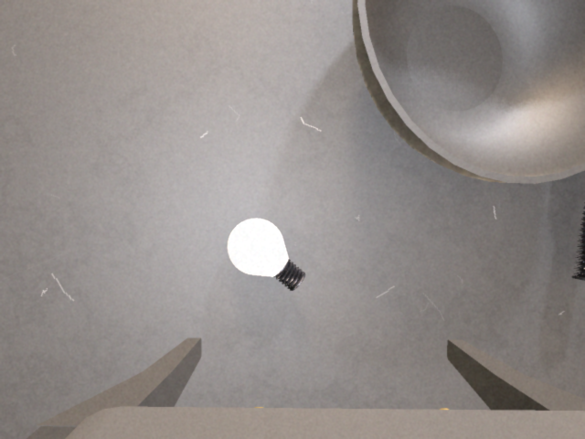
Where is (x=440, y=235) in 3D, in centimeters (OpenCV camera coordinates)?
(8.5, 0.9, 19.9)

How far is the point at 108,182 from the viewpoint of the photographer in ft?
0.56

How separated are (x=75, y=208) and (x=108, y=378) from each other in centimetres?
8.6

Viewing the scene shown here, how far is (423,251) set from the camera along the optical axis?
7.76 inches

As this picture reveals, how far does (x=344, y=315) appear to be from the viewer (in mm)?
191

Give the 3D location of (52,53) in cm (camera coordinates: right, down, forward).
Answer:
(-11.6, -8.0, 16.7)

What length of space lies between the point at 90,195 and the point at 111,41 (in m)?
0.08

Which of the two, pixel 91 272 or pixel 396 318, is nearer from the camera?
pixel 91 272

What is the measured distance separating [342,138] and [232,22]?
0.08m

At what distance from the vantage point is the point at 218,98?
17.9 centimetres

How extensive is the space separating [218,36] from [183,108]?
4.2 centimetres

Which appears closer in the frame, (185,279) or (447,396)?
(185,279)

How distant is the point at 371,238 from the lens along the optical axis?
19.2 cm

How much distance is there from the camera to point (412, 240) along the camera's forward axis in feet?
0.64

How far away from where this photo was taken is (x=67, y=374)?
17.0cm

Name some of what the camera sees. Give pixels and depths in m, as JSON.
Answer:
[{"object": "bulb", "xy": [262, 252], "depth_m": 0.156}, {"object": "bowl", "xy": [480, 82], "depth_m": 0.196}]

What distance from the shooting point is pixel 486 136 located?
0.627 feet
